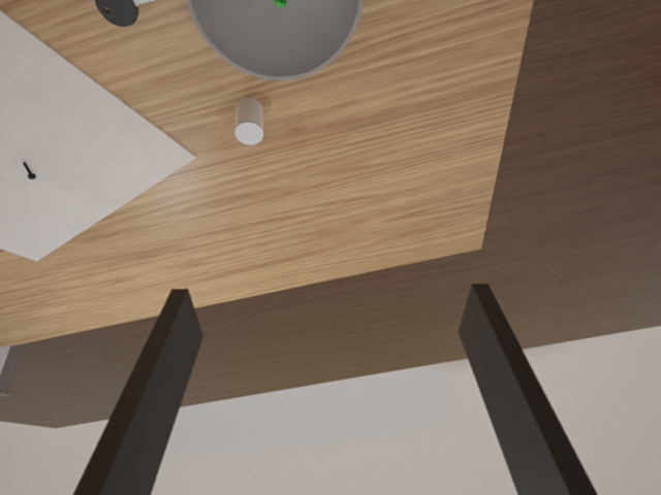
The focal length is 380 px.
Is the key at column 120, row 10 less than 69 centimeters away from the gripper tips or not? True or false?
True
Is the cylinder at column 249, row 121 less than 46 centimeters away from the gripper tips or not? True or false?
True
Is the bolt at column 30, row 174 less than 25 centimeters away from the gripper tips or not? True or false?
False
